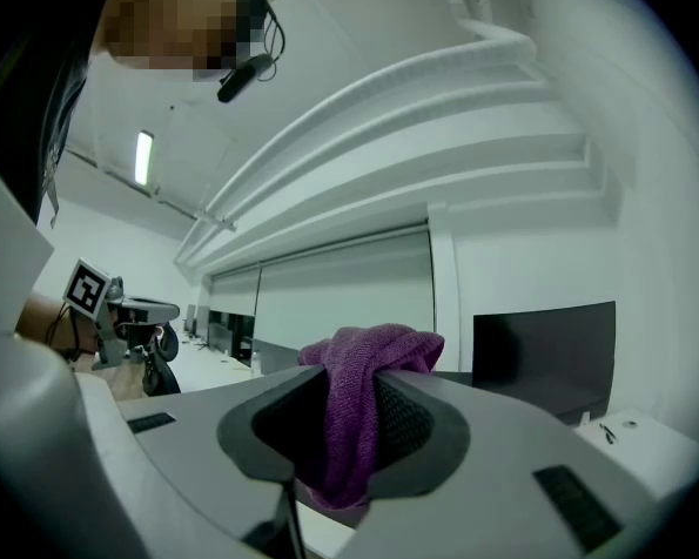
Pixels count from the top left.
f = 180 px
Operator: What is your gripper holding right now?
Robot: A purple cloth
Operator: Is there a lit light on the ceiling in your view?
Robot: Yes, a lit light is visible on the ceiling at the upper left.
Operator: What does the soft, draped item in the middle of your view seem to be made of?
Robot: Fuzzy fabric, like terry cloth or microfiber
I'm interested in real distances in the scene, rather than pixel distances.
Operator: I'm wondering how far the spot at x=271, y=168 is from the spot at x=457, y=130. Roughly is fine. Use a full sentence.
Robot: The actual distance between the spot at x=457, y=130 and the spot at x=271, y=168 is close to 2.0 m.
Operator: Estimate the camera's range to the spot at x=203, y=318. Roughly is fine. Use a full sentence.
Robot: The spot at x=203, y=318 lies at roughly 1.5 m from the camera.
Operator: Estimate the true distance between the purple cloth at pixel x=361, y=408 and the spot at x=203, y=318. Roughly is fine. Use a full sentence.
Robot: Measured in 3D, the distance from the purple cloth at pixel x=361, y=408 to the spot at x=203, y=318 is 2.2 m.
